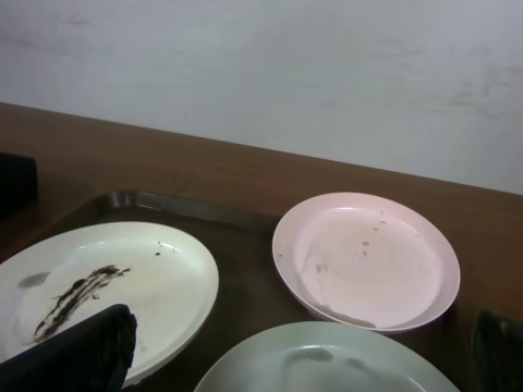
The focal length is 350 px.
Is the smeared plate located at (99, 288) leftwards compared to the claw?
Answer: yep
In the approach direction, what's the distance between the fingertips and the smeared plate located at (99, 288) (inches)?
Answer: 6.9 inches
